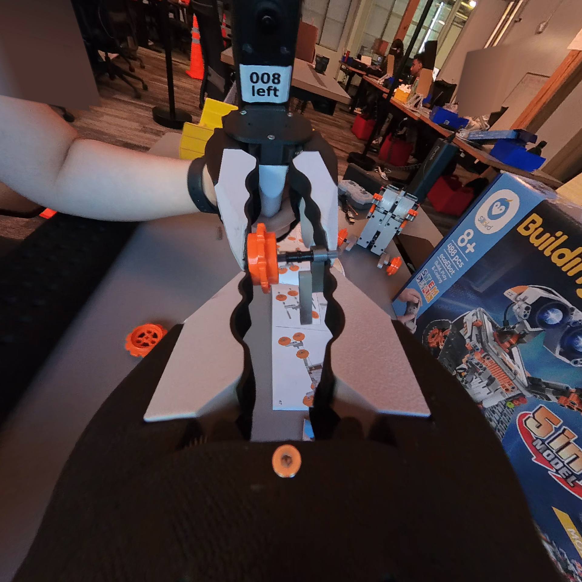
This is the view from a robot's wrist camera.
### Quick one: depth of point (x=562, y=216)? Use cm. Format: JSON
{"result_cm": 20.2}

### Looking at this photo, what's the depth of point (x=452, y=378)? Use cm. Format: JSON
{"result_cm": 7.1}

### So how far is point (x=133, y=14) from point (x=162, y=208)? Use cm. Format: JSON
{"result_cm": 577.3}

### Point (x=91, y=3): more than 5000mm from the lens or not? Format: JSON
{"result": false}

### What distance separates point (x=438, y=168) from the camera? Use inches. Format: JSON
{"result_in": 24.2}

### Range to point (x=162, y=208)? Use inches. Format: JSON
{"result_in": 12.6}

